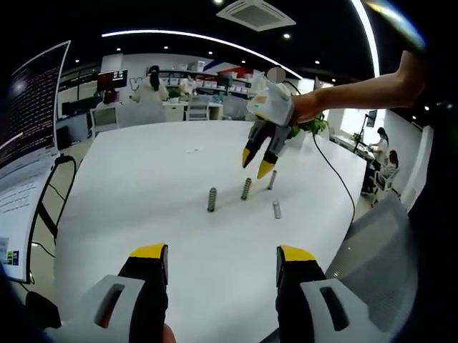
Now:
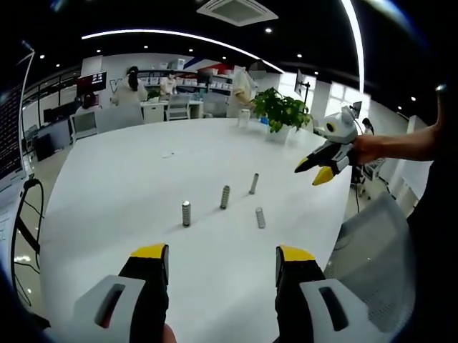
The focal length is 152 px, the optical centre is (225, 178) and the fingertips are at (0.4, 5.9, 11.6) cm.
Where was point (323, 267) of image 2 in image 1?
[327, 265]
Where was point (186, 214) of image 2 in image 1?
[212, 199]
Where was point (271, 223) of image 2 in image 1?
[287, 215]
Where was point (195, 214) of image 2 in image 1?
[218, 201]
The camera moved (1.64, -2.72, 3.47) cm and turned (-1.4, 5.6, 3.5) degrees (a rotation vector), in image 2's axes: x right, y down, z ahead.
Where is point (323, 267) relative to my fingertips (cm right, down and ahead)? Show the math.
Match in image 1: (327, 265)
Lens distortion: too large to triangulate
Estimated depth ≈ 21.5 cm
Right of the camera ≈ 19.6 cm
Down from the camera ≈ 17.8 cm
Offset = (right, down, depth) - fingertips = (19.6, 17.8, 21.5) - (0.4, 5.9, 11.6) = (19.2, 11.9, 9.9) cm
Would closing now pinch that exact spot? no
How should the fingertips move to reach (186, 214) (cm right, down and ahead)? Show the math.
Match in image 1: (212, 199)
Lens distortion: too large to triangulate
Estimated depth ≈ 26.1 cm
Right of the camera ≈ -7.0 cm
Down from the camera ≈ 6.5 cm
Offset = (right, down, depth) - fingertips = (-7.0, 6.5, 26.1) - (0.4, 5.9, 11.6) = (-7.4, 0.6, 14.5) cm
Would closing now pinch that exact spot? no
